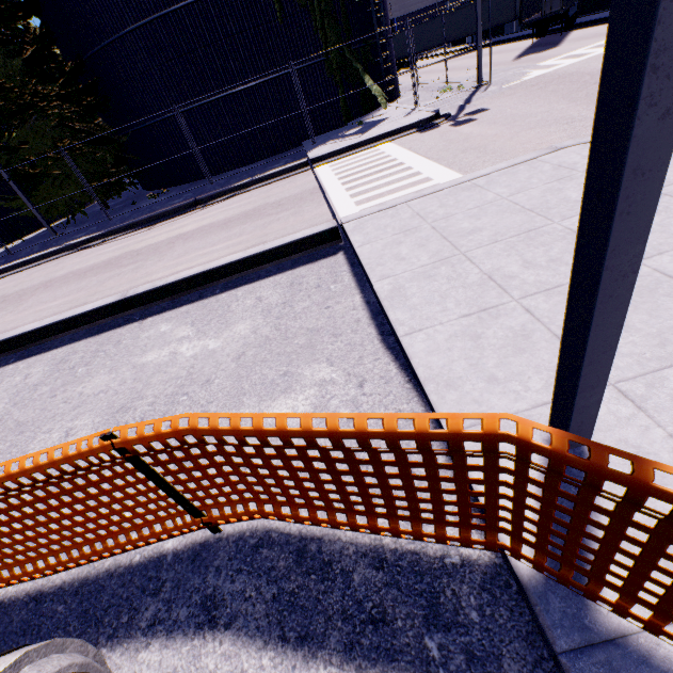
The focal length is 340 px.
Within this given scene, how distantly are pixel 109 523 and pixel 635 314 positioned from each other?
4.49 m

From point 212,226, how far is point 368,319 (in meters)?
7.56

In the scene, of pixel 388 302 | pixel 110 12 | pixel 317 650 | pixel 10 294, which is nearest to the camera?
pixel 317 650

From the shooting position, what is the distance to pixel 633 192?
1253 mm

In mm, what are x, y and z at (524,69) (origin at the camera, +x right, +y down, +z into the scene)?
(8865, -12593, 16084)

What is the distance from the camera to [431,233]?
523 cm

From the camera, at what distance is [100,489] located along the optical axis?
7.20 feet

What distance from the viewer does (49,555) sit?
2.53 meters

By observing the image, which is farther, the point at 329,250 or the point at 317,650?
the point at 329,250

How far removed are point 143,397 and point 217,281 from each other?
3.05m

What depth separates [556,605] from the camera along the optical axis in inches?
67.2

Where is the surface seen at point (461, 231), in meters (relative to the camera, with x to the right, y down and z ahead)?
(1.82, -1.53, 4.98)

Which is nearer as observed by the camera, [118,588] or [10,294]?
[118,588]

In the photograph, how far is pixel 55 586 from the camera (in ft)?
8.80

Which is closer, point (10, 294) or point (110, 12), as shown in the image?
point (10, 294)

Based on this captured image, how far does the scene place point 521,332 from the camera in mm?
3160

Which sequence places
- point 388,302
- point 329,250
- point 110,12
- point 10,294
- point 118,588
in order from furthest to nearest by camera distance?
point 110,12 → point 10,294 → point 329,250 → point 388,302 → point 118,588

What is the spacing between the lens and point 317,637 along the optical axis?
1.99 meters

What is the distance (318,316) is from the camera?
5.18 metres

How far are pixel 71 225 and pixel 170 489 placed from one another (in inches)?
860

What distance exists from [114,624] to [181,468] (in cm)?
128

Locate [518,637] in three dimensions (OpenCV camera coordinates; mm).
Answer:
(936, 1541, 1762)

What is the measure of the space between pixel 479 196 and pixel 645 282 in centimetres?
320
